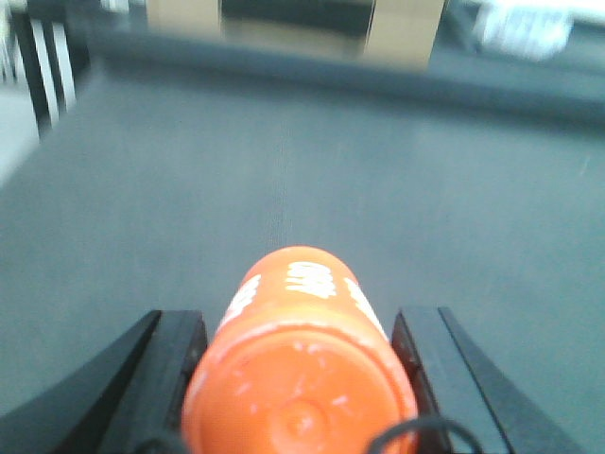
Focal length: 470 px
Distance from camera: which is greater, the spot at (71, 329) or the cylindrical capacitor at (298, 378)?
the spot at (71, 329)

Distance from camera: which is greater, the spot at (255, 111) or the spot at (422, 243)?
the spot at (255, 111)

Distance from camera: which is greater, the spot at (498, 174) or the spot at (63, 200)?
the spot at (498, 174)

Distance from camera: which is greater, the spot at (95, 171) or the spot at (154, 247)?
the spot at (95, 171)

